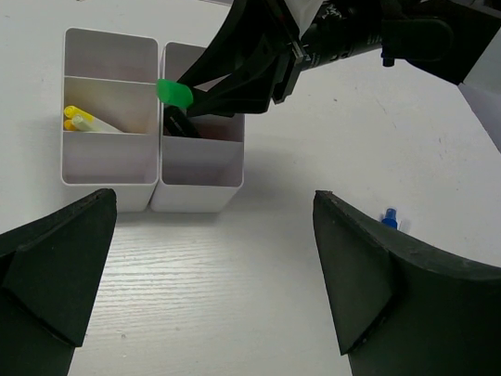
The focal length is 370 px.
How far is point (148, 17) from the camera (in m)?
0.61
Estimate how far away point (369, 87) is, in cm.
72.2
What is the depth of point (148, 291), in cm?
38.3
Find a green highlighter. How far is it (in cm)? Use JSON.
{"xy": [172, 93], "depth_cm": 32.0}
